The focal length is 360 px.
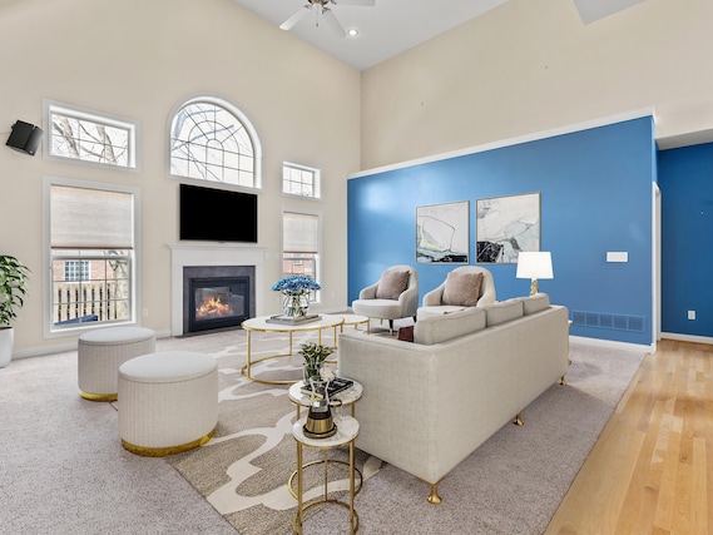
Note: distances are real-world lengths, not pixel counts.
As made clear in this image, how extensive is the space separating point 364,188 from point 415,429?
6.32m

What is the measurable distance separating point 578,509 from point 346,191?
6.90m

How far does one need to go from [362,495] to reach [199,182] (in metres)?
5.02

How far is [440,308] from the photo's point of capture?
4701 mm

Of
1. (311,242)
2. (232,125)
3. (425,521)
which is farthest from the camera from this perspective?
(311,242)

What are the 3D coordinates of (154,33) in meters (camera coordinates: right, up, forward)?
(-2.77, 3.22, 4.95)

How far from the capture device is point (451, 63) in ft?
22.2

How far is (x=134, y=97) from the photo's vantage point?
479cm

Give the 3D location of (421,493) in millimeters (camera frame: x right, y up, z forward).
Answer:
(305, -1055, 1677)

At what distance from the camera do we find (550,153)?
502 centimetres

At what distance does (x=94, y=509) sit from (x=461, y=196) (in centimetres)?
575

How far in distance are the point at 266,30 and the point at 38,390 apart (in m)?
6.18

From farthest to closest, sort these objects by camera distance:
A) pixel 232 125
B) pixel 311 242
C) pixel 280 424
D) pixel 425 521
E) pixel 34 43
pixel 311 242, pixel 232 125, pixel 34 43, pixel 280 424, pixel 425 521

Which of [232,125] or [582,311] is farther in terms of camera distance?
[232,125]

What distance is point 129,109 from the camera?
4.74 m

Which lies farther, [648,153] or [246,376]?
[648,153]

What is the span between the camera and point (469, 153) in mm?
5885

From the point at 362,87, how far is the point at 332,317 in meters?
6.32

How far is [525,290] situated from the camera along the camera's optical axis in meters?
5.31

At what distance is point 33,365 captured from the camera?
373 centimetres

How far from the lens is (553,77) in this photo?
560 centimetres

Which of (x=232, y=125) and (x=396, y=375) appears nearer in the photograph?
(x=396, y=375)

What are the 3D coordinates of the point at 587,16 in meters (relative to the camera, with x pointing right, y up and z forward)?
(2.18, 2.37, 3.38)
